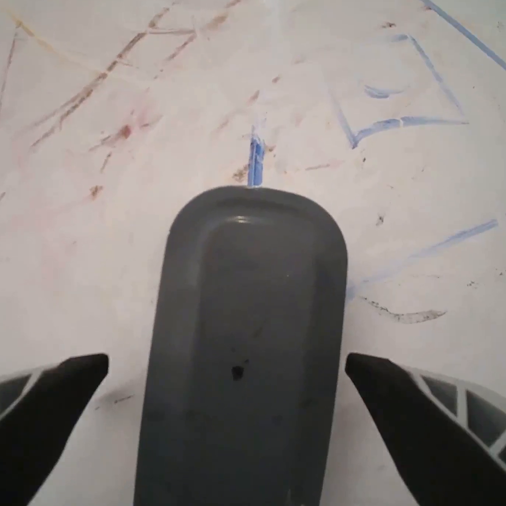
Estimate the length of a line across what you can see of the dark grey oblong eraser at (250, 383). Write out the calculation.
Physical size ≈ 5.1 cm
Edge pixels: (148, 370), (334, 394)
Size in the image = √((334 - 148)² + (394 - 370)²) = 188 px
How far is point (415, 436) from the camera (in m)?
0.07
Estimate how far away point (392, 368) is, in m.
0.09
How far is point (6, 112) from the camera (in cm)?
13.0
